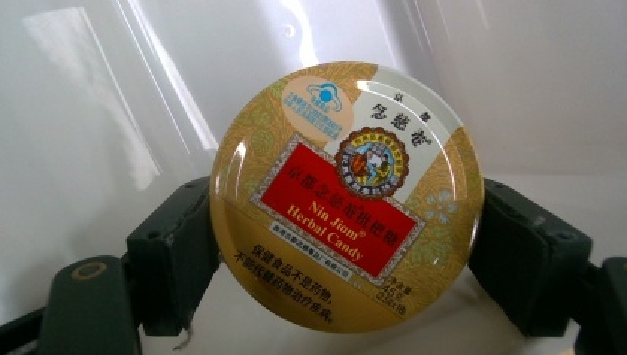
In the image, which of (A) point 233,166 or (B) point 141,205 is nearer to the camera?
(A) point 233,166

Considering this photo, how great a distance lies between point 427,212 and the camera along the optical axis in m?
0.079

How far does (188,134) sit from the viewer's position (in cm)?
17.2

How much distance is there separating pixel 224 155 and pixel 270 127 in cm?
1.3

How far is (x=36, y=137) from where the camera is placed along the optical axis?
0.534 ft

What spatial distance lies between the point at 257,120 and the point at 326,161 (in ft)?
0.062

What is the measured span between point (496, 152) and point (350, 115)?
15.7 cm

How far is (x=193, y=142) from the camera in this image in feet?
0.568

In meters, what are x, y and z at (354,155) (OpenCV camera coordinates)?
(0.010, -0.005, 0.077)

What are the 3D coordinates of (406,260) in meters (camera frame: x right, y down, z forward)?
(0.023, 0.020, 0.080)

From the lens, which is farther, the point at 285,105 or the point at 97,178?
the point at 97,178

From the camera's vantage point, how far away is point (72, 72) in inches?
6.34

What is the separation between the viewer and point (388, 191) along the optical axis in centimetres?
7.8

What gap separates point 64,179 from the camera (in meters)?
0.167

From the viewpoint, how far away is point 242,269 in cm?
8.1

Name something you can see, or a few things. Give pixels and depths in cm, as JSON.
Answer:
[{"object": "round gold tin", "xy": [344, 196], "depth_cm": 7.8}]

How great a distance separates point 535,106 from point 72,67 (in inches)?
9.90
